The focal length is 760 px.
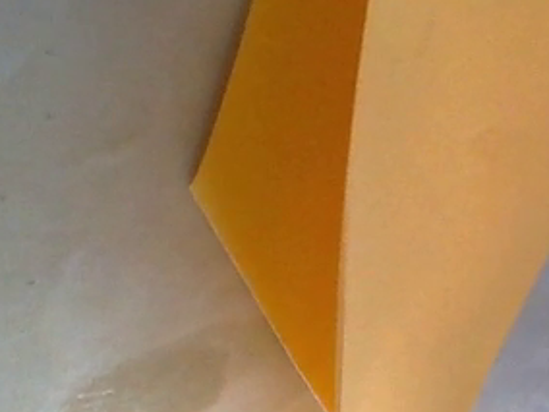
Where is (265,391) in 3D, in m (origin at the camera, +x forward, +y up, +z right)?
(0.112, -0.027, -0.001)

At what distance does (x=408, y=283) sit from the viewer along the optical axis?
119 millimetres

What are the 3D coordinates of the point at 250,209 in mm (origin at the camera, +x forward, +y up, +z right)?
(81, 0, -2)

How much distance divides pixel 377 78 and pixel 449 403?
0.090 m

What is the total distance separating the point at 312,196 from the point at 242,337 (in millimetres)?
27

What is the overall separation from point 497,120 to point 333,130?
0.151ft

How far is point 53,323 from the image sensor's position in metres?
0.076

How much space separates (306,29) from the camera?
0.243 ft

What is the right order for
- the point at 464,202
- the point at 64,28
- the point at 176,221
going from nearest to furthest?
the point at 64,28 < the point at 176,221 < the point at 464,202

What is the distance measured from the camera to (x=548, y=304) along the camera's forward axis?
0.192 meters

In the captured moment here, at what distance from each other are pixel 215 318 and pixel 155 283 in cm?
1.3

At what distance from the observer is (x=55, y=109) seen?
64 millimetres

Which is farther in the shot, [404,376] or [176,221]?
[404,376]

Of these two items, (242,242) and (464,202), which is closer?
(242,242)

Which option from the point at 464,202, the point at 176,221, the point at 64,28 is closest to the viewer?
the point at 64,28

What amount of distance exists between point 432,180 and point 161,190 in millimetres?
48

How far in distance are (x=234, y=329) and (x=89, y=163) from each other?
0.037 m

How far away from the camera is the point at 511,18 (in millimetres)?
104

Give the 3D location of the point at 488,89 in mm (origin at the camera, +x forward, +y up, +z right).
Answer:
(109, 17, 31)

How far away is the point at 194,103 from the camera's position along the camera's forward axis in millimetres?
74

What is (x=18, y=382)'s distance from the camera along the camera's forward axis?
77 mm

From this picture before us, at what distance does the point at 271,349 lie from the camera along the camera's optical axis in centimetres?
10.7

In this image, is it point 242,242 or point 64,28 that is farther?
point 242,242
